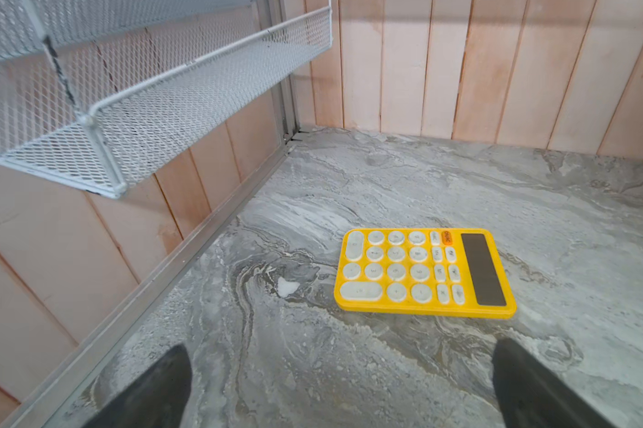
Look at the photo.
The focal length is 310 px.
Input: Longest visible extent of the yellow calculator?
Output: Roughly 13.7 centimetres
Input: Find the distance between the yellow calculator and the camera.
Output: Roughly 26.1 centimetres
